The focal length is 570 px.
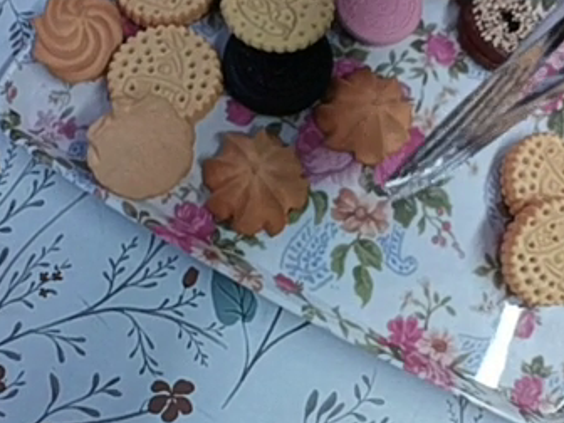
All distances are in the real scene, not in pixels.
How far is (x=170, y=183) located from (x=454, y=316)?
0.13m

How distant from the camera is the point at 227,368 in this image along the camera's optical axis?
220 millimetres

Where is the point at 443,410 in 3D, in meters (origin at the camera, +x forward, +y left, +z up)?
(0.225, -0.067, -0.084)

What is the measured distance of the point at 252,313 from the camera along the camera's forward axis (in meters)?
0.23

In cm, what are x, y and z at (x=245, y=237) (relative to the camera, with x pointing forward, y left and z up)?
(22.8, 1.4, -1.0)

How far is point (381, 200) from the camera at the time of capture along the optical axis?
237 millimetres

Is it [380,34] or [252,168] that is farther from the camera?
[380,34]

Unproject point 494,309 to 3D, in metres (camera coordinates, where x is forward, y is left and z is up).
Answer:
(0.233, -0.091, -0.043)

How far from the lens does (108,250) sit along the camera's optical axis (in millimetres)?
224

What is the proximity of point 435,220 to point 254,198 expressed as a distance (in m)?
0.08

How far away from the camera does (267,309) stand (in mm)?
226

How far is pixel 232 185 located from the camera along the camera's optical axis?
0.720 ft

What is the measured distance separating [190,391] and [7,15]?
190mm

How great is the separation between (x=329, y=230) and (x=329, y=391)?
66mm

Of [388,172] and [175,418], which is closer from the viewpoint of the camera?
[175,418]

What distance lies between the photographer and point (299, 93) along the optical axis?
230mm

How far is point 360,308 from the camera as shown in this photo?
22.8 centimetres

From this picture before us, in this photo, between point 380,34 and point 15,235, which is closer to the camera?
point 15,235

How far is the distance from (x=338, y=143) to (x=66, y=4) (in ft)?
0.42

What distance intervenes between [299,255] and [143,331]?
6.9cm

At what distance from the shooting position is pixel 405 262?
233mm
